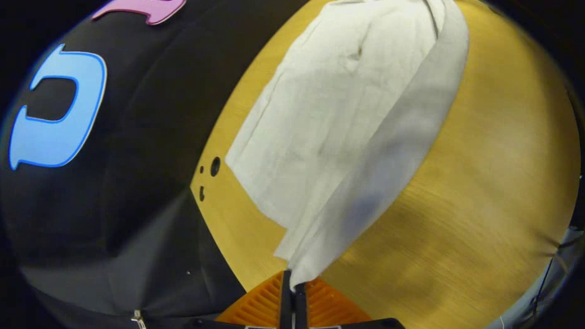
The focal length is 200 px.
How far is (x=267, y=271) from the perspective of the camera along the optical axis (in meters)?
0.270

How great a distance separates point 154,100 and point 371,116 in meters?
0.471

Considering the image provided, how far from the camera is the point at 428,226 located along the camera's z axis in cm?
15.1

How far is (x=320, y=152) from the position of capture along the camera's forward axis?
0.272 m

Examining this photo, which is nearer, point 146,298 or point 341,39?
point 341,39

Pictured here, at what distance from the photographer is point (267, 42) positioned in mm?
530

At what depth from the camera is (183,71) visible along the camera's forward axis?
395 millimetres

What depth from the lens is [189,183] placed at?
0.616 metres

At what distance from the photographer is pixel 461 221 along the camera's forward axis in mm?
129

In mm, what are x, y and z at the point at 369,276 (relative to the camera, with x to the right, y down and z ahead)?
(84, 134, 171)

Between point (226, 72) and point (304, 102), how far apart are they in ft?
1.089

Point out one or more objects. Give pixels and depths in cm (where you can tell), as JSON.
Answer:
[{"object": "wooden table", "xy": [488, 164]}, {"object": "black booth cloth", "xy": [145, 145], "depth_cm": 41.8}]

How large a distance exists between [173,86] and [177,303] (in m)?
0.732

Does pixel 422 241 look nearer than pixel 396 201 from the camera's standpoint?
Yes

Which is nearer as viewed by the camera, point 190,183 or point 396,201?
point 396,201

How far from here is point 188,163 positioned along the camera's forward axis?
0.579 metres

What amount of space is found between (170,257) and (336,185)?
0.606 m

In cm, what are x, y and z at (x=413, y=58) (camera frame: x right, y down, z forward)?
(16.3, -17.2, 19.9)
